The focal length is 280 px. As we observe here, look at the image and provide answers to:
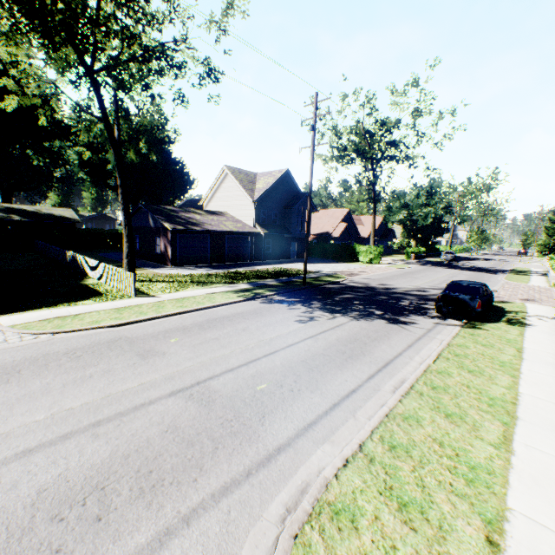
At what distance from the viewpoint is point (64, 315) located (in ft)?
34.9

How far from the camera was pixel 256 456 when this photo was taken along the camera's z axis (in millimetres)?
4555

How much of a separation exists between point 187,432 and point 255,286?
42.4 feet

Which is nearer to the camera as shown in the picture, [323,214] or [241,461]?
[241,461]

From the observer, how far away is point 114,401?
5.74 meters

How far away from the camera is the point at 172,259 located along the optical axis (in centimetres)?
2541

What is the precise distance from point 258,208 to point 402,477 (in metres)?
30.5

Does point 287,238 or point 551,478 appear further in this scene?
point 287,238

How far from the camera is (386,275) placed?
86.0 ft

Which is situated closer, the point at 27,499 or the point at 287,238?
the point at 27,499

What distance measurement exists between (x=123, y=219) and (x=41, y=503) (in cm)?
1642

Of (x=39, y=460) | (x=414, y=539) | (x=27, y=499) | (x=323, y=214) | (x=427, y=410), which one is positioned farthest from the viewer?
(x=323, y=214)

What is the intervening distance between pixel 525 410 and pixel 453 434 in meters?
2.24

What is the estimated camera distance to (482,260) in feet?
171

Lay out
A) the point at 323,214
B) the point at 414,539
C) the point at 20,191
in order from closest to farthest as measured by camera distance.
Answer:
1. the point at 414,539
2. the point at 323,214
3. the point at 20,191

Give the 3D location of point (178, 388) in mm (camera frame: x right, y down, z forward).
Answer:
(-2264, 2541, 6328)

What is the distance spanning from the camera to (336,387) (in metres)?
6.73

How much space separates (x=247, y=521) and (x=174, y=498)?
1050 mm

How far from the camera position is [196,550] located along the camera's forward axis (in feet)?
10.4

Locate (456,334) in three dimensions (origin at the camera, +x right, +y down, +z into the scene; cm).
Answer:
(682, 216, 1056)

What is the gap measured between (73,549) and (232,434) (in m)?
2.43

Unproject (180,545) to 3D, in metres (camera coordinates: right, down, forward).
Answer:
(-1.12, 3.10, 3.20)

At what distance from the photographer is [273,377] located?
23.0 feet
